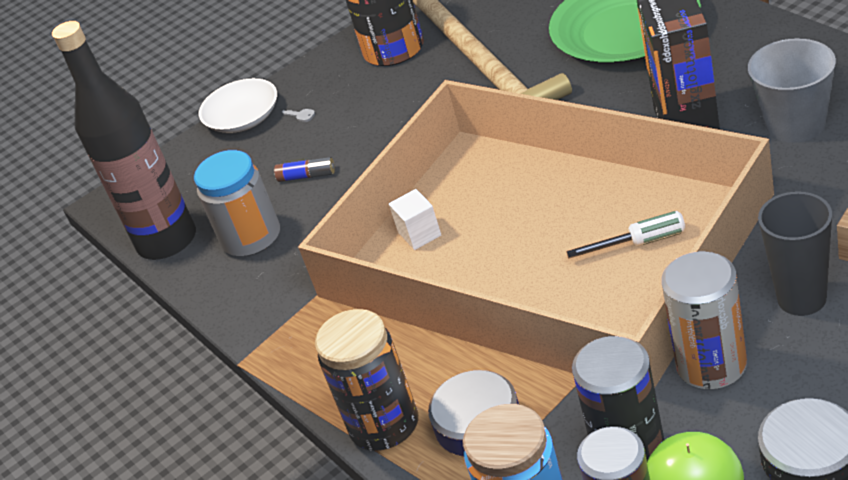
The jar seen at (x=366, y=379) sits 4.2ft from the camera.
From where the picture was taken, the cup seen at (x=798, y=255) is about 4.2ft away.
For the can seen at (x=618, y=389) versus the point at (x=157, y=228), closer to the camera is the can seen at (x=618, y=389).
